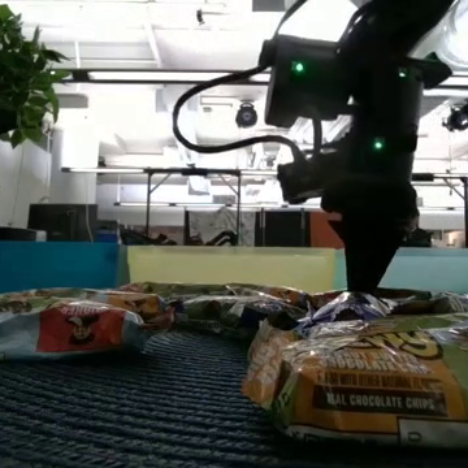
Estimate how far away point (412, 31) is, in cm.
34.5
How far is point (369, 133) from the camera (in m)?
0.346
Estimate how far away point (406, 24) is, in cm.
34.0
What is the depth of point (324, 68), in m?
0.340
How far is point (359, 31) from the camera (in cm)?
33.4
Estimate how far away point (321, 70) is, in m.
0.339
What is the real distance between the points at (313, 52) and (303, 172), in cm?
9.8
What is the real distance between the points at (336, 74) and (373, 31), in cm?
4.3
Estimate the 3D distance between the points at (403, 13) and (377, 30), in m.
0.026
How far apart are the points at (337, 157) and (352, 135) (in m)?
0.022
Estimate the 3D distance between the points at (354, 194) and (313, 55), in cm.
13.3
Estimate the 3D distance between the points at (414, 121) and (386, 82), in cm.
3.9
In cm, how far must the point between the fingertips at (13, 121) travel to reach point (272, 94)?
24.5
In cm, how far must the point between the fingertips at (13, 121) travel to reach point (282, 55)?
25.7
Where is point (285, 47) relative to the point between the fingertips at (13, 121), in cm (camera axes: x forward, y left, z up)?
-5.4, -25.0, 4.7
